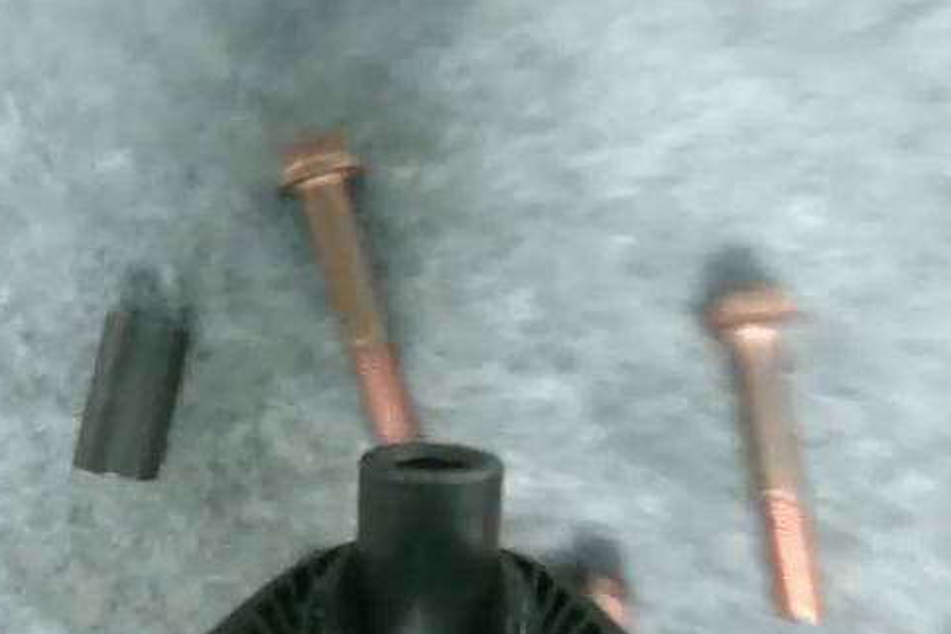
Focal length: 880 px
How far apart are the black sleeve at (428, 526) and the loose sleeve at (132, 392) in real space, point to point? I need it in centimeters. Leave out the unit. 10.1
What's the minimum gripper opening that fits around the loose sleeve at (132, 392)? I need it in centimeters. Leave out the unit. 1.8
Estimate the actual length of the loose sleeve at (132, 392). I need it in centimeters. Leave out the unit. 4.7
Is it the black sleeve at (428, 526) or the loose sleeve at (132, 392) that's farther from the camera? loose sleeve
